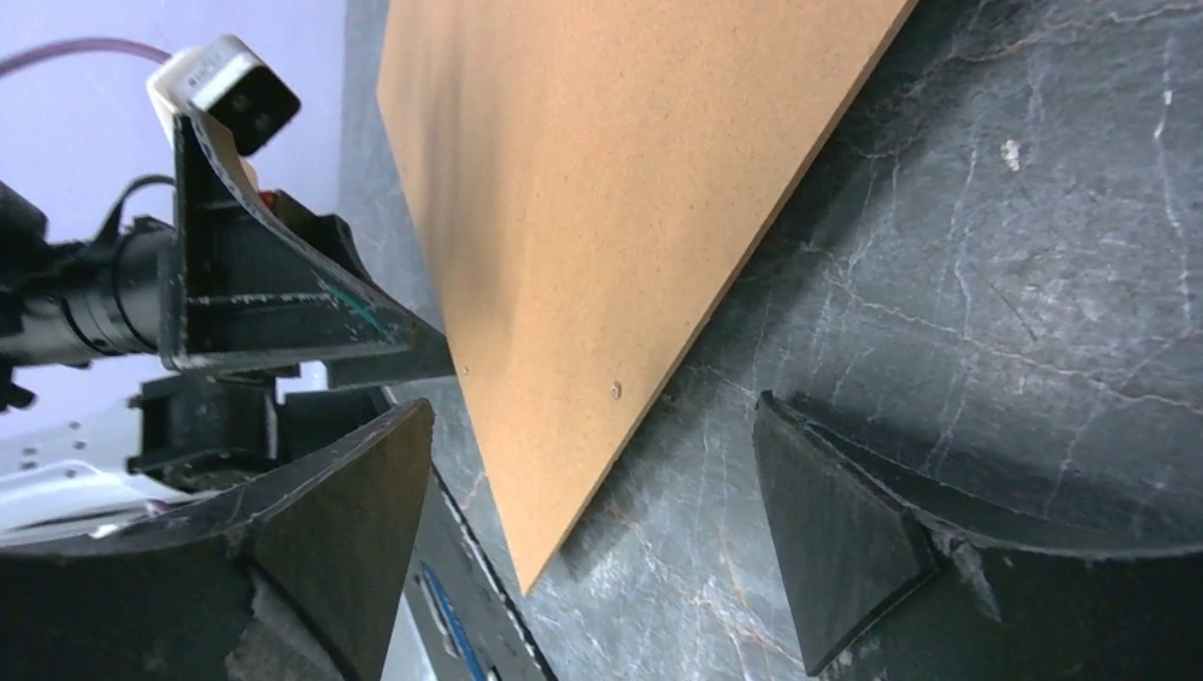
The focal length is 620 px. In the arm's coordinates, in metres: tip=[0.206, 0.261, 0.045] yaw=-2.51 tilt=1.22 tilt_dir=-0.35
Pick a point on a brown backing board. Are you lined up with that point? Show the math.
Brown backing board: pixel (607, 126)
Spot straight below the gripper: (711, 403)
Error right in the image ≈ -0.038 m
Error up in the image ≈ 0.087 m
Image right, in the arm's axes = (cos(yaw), sin(yaw)) = (cos(-2.51), sin(-2.51)) = (-0.807, -0.590)
Image up, in the arm's axes = (-sin(yaw), cos(yaw)) = (0.590, -0.807)
Move = error right × image right + error up × image up = -0.038 × (-0.807, -0.590) + 0.087 × (0.590, -0.807) = (0.082, -0.048) m
Goal = tip + move = (0.206, 0.261) + (0.082, -0.048) = (0.288, 0.213) m
Length of the move = √(0.082² + (-0.048)²) = 0.095 m
Lined up (within 0.02 m)? 0.095 ≥ 0.02, so no
